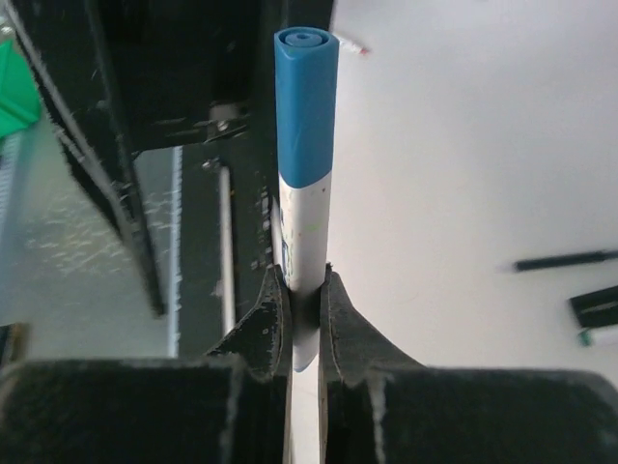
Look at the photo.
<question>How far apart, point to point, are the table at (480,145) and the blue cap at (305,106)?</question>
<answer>~36.0 centimetres</answer>
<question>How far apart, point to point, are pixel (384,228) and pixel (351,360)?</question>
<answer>~33.8 centimetres</answer>
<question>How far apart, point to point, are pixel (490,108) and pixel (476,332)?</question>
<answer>~21.7 centimetres</answer>
